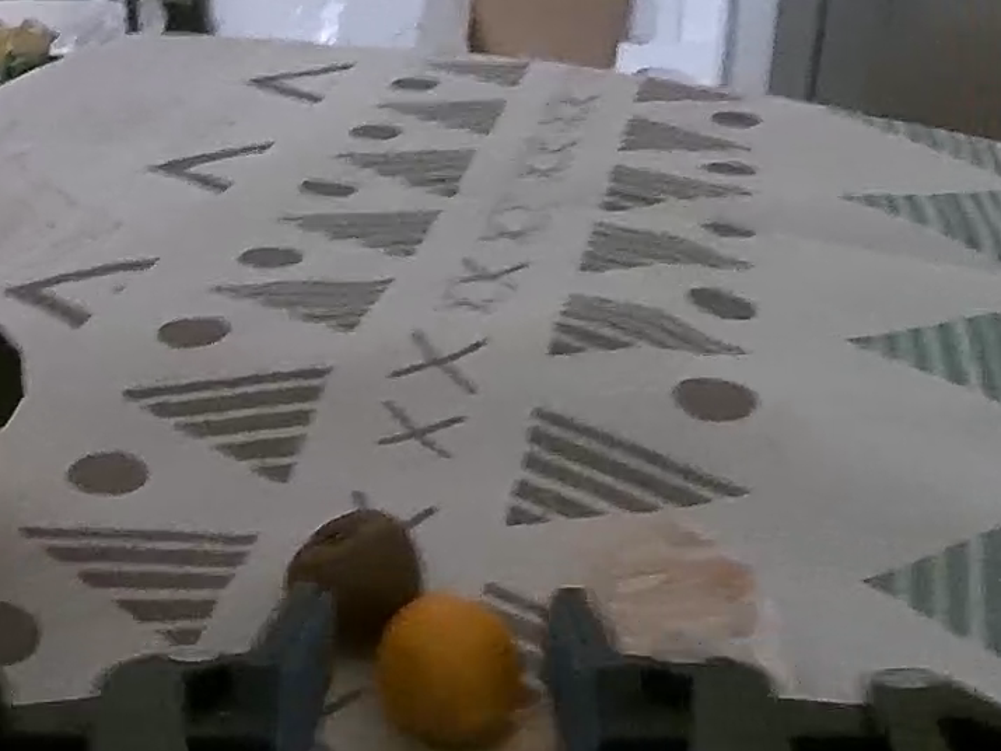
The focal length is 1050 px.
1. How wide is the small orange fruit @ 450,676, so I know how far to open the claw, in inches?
Roughly 0.9 inches.
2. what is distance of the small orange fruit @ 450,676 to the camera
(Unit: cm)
About 16.2 centimeters.
